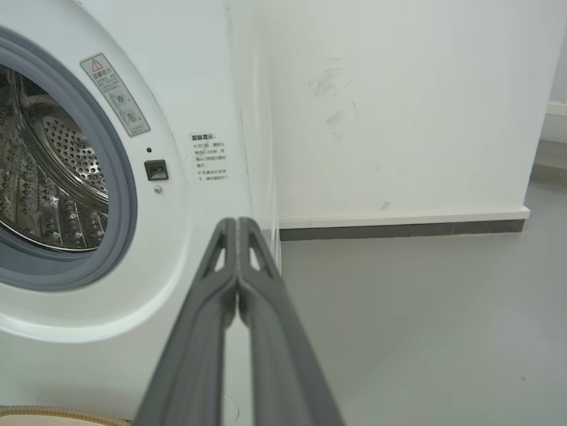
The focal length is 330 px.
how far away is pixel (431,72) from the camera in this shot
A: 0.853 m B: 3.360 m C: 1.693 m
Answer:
A
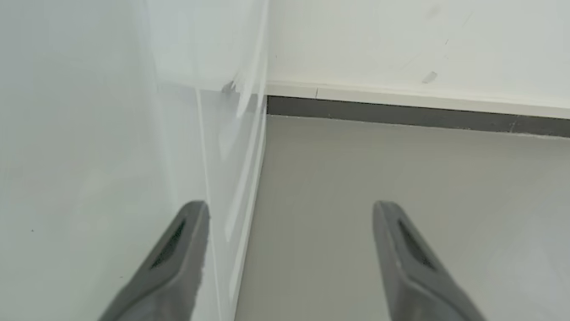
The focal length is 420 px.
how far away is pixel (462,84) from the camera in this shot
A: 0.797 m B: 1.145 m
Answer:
A
